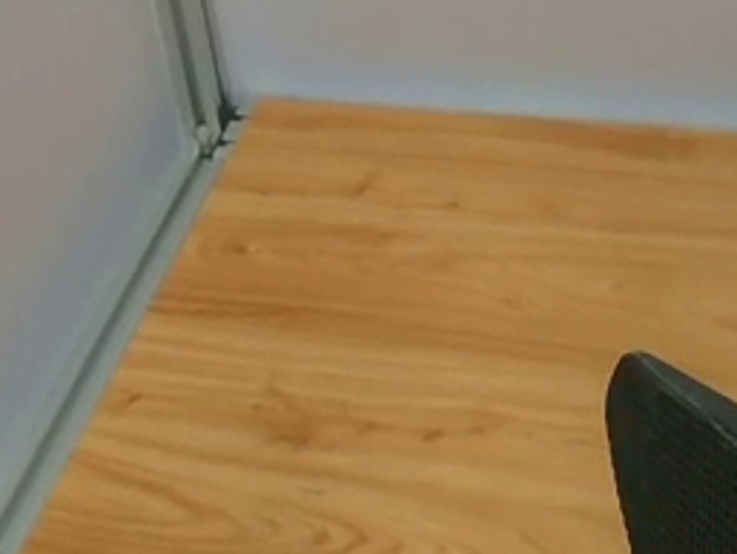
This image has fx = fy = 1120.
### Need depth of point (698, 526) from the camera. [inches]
Somewhere near 4.8 in.

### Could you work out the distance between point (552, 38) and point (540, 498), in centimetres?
approx 31.7 cm

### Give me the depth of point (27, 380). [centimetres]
Approximately 62.8 cm.

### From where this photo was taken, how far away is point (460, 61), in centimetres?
Approximately 74.3 cm.

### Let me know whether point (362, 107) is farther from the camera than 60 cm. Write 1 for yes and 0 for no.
1

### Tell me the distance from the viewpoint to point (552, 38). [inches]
Depth: 28.2 in.

